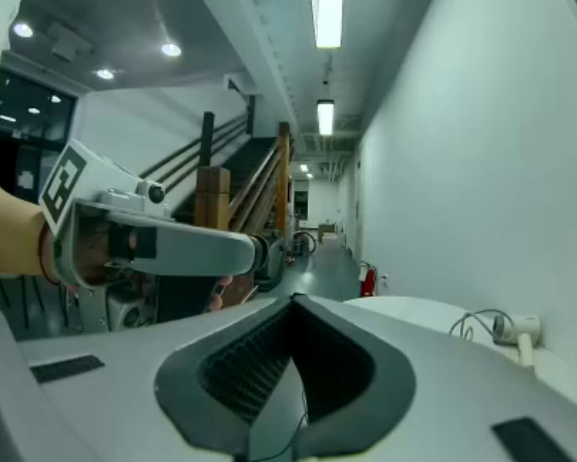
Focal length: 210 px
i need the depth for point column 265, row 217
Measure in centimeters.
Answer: 262.7 centimeters.
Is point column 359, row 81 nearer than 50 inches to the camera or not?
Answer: Nope.
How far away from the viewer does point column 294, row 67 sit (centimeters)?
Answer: 190.9 centimeters.
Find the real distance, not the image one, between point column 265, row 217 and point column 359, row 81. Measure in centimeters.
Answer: 202.2 centimeters.
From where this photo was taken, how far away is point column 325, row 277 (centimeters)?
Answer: 296.3 centimeters.
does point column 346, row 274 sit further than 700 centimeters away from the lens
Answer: Nope.
